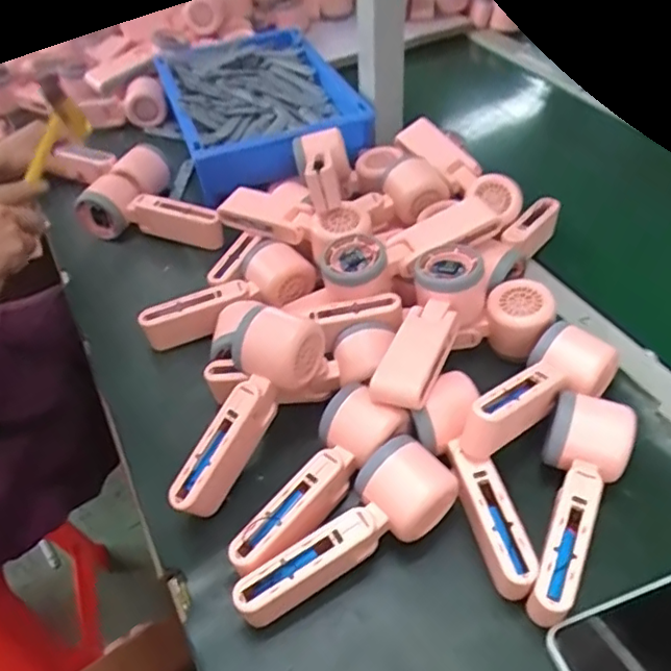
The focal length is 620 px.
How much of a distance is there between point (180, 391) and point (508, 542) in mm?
435

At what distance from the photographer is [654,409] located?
504 millimetres

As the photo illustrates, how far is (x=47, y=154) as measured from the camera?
2.189 ft

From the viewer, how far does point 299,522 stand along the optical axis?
0.429m

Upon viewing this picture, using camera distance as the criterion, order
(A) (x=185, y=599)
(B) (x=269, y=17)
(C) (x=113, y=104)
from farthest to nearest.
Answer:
(B) (x=269, y=17)
(C) (x=113, y=104)
(A) (x=185, y=599)

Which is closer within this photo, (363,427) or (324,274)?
(363,427)

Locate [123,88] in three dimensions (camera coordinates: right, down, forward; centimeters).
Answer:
(-27.7, -32.3, 80.7)

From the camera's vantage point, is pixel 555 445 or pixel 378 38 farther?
pixel 378 38

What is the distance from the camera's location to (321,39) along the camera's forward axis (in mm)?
1072

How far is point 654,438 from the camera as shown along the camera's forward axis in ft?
1.616

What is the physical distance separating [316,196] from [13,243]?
29.2 centimetres

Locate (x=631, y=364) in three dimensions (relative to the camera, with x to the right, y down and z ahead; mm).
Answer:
(258, 25, 539)

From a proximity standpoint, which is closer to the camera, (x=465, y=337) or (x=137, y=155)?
(x=465, y=337)

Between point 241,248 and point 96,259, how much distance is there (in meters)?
0.174

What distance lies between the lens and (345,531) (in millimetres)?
415

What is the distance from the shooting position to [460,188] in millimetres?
650

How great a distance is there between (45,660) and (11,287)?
560mm

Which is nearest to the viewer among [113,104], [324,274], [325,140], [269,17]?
[324,274]

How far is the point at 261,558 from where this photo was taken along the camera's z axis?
40.7 cm

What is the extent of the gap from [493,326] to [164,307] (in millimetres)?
300

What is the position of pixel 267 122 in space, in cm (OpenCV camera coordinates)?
(-8.1, -25.3, 73.6)

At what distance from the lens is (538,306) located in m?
0.526

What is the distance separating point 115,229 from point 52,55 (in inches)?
11.55
